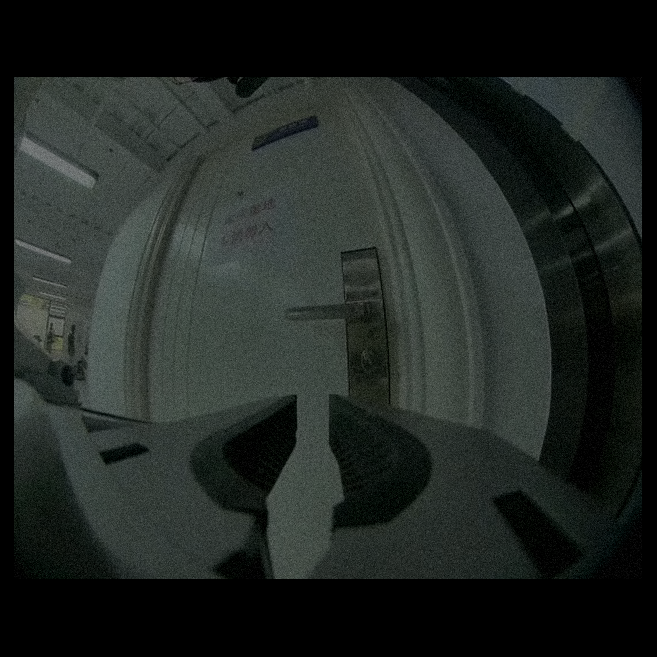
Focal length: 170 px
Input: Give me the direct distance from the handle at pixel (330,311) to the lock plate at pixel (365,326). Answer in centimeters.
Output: Around 7.3 centimetres.
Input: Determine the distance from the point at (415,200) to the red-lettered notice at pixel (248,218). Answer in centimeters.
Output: Around 42.7 centimetres.
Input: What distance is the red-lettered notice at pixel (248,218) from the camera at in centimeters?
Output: Around 40.8 centimetres.
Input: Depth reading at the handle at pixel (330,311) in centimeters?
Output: Around 25.9 centimetres.
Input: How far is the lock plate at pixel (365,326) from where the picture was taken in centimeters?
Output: Around 29.5 centimetres.
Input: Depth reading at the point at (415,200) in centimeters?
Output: Around 25.8 centimetres.
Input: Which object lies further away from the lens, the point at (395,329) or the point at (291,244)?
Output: The point at (291,244).
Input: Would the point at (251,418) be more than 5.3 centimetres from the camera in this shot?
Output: Yep.
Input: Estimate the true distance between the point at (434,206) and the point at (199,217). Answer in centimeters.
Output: Around 74.0 centimetres.
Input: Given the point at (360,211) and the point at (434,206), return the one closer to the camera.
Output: The point at (434,206).
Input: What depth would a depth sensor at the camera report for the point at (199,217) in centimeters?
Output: Around 47.9 centimetres.
